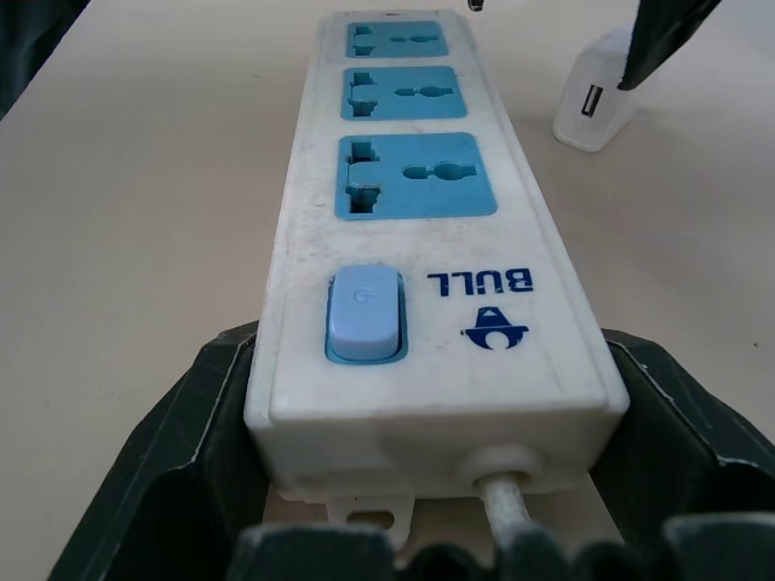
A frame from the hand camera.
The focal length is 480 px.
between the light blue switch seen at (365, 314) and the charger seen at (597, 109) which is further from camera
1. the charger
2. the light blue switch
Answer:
1.
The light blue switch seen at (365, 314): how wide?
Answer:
1.1cm
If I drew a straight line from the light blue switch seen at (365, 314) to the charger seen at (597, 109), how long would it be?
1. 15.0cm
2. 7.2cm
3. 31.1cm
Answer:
1.
